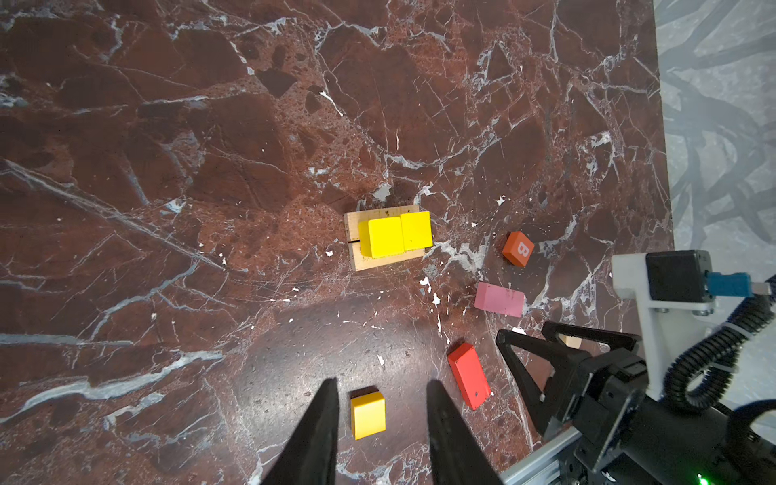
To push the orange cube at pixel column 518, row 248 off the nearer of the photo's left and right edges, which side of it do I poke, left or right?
left

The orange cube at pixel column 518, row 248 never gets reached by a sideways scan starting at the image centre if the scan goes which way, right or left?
left

